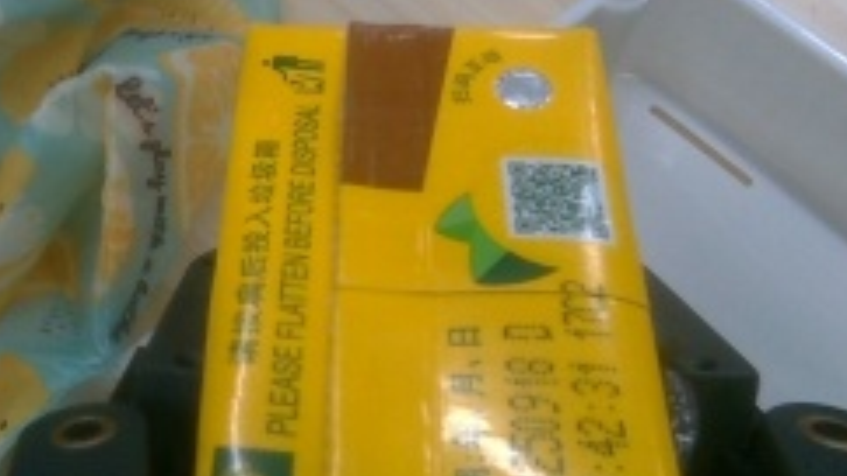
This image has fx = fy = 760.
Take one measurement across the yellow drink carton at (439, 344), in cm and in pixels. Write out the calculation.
Physical size: about 4.3 cm
Opposite edges: (208, 344), (652, 344)
Size in the image = 652 - 208 = 444 px
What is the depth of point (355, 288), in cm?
7.7
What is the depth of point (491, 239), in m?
0.079
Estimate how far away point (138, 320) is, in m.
0.152
